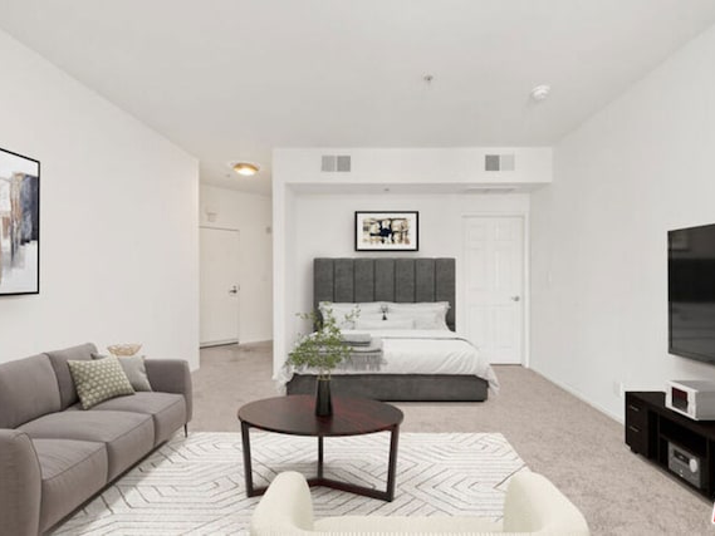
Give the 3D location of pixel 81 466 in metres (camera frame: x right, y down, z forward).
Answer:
(-1.26, 0.91, 2.37)

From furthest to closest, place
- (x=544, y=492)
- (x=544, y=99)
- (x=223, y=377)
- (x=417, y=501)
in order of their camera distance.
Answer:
(x=223, y=377)
(x=544, y=99)
(x=417, y=501)
(x=544, y=492)

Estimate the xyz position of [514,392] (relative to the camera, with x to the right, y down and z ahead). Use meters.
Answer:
(1.63, 1.29, 5.25)

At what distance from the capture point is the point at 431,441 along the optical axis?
3.69 m

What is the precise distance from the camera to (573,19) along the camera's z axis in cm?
296

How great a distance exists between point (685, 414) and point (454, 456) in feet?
4.56

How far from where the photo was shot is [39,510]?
6.89 ft

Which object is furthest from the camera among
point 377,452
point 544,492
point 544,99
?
point 544,99

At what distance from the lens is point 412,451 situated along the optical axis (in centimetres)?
347

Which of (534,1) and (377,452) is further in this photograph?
(377,452)

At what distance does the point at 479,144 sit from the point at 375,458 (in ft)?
12.3

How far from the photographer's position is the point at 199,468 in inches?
125

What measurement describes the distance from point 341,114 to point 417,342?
91.0 inches

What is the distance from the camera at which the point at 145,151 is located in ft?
16.7

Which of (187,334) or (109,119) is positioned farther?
(187,334)

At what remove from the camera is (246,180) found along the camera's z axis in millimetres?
7612

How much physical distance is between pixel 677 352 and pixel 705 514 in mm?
1001

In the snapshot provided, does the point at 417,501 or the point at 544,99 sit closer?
the point at 417,501

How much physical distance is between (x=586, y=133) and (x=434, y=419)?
307 centimetres

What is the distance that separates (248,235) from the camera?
28.5 feet

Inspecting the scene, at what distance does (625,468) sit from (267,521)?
287cm

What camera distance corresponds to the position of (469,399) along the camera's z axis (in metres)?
4.77

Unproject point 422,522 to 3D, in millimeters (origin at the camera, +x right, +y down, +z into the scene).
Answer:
(183, 714, 1421)
